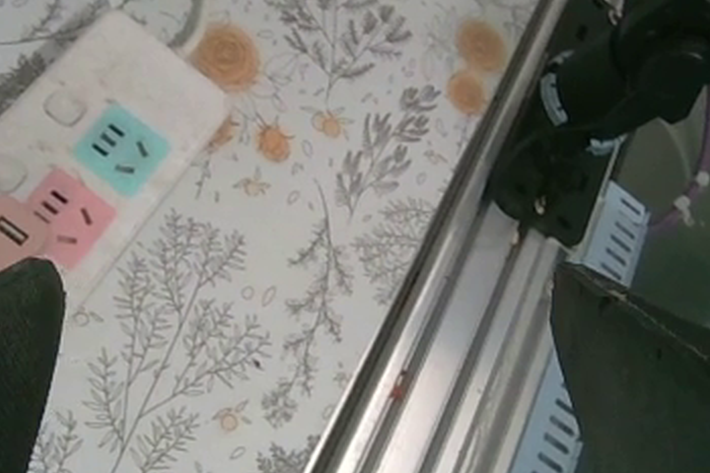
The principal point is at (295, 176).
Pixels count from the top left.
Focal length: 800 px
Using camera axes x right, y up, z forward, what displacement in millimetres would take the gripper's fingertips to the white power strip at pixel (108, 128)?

(-87, 40, 214)

